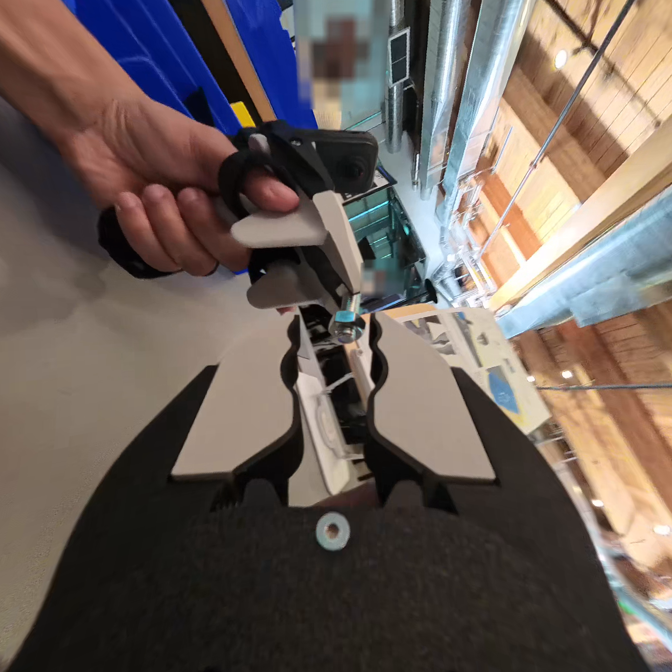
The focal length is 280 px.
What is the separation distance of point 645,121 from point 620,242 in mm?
1210

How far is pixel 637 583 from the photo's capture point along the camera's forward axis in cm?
418.2

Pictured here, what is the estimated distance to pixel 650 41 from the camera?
77.95 inches

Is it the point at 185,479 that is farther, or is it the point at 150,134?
the point at 150,134

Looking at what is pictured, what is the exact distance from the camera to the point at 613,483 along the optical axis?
4.16 metres

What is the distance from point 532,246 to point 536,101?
1.67 meters

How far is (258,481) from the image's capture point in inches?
2.37

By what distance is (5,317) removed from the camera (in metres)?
0.14

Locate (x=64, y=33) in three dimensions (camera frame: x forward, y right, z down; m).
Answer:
(0.156, -0.150, -0.168)

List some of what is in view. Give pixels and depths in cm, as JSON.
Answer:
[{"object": "silver nut", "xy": [344, 319], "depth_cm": 13.7}]

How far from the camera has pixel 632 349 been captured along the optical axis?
317.1 cm

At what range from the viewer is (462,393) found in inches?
3.27

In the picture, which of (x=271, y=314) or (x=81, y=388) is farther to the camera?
(x=271, y=314)

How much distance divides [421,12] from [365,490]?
5.73 m

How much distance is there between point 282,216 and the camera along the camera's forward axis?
0.491ft

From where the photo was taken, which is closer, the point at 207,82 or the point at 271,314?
the point at 207,82

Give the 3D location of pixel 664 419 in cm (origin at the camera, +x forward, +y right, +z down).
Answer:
(312.3, 364.2, 92.5)

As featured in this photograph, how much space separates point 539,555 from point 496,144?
17.069 ft
